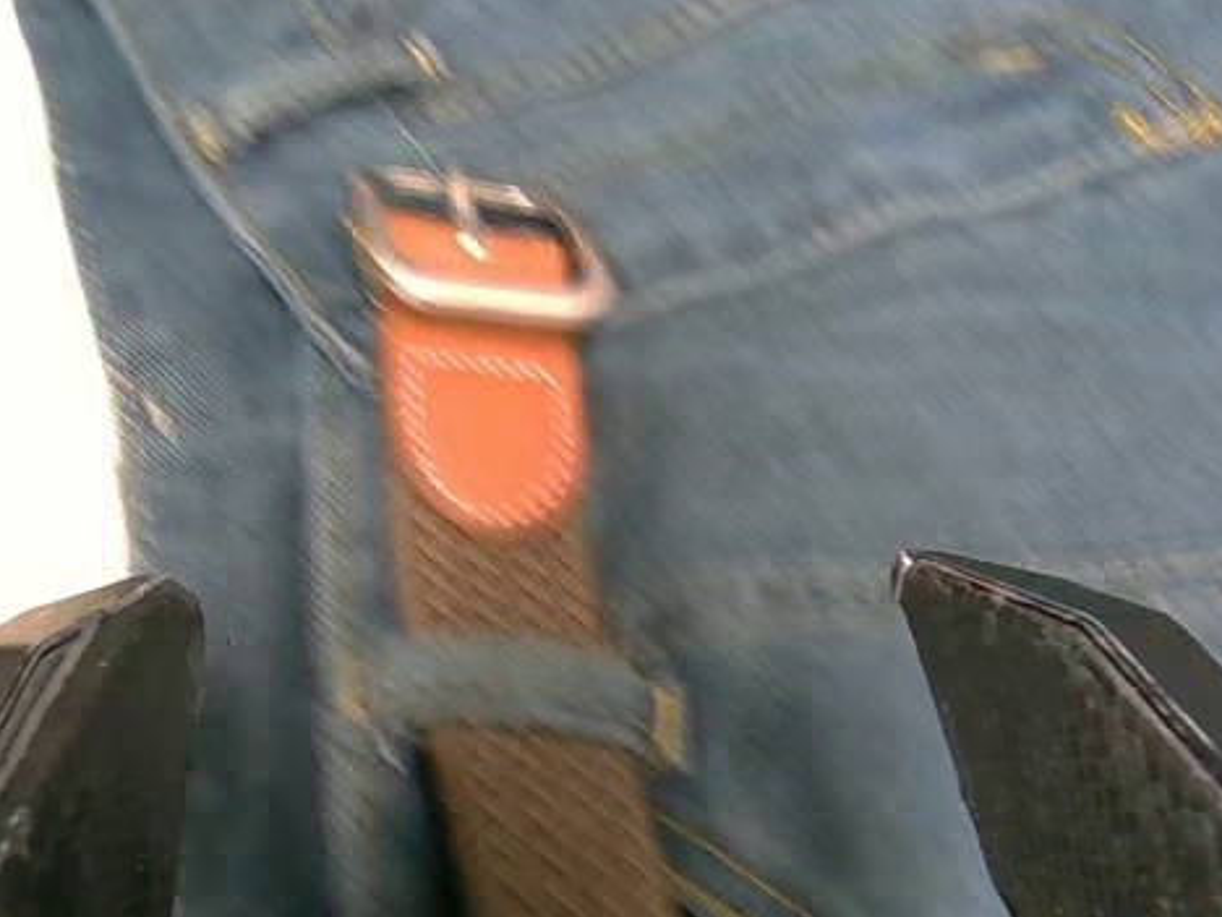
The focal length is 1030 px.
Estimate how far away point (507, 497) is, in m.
0.127
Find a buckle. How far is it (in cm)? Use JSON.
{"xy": [473, 205], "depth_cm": 15.2}
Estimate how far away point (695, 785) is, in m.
0.126
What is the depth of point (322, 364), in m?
0.140
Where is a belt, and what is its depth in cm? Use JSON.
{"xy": [486, 283], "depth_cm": 13.8}
